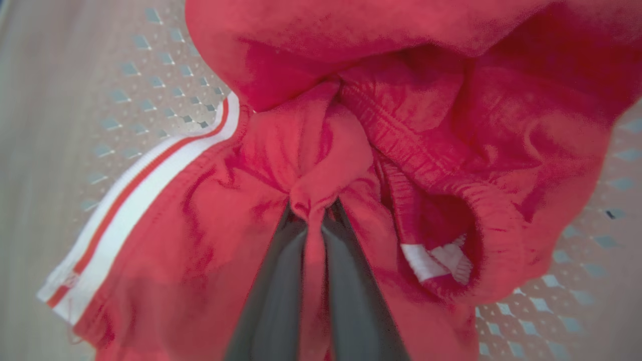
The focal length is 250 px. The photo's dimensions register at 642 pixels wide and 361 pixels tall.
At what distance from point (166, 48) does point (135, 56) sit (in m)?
0.016

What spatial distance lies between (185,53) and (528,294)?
0.689 feet

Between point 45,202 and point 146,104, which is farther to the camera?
point 146,104

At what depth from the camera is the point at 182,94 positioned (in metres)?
0.139

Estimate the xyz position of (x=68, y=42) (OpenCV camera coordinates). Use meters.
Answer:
(-0.089, -0.046, 0.082)

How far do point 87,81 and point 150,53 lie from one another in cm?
3.0

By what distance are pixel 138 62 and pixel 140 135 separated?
3.5 cm

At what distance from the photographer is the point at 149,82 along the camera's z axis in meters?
0.118

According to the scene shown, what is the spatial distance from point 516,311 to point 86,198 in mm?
208

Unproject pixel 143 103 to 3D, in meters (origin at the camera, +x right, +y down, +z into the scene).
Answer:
(-0.087, -0.034, 0.119)

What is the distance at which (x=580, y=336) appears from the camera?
0.293 ft

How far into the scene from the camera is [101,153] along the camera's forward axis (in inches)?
4.20

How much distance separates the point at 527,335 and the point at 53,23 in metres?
0.225

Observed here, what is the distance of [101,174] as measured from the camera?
0.109 meters

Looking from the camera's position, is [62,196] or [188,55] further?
[188,55]

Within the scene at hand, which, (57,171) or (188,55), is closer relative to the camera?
(57,171)

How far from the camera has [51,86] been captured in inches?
3.23

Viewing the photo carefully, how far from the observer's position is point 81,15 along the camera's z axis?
8.2 cm

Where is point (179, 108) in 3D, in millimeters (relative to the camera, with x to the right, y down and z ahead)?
(-81, -37, 141)

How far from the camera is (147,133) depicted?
0.414 feet

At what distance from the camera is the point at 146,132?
12.6 cm
